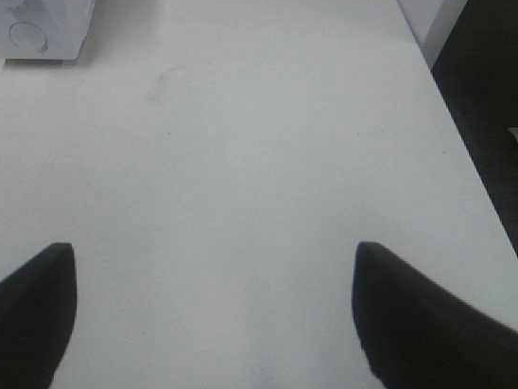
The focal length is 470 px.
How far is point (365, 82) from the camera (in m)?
0.533
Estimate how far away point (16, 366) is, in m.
0.085
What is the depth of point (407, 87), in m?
0.532
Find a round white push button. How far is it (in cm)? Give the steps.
Position in the image: (26, 35)
Opposite edges: (9, 37), (45, 37)
Span in the image = 45 - 9 = 36 px
Physical span ≈ 3.7 cm
Depth = focal length · physical span / span in the image = 470 · 3.7 / 36 = 48.3 cm
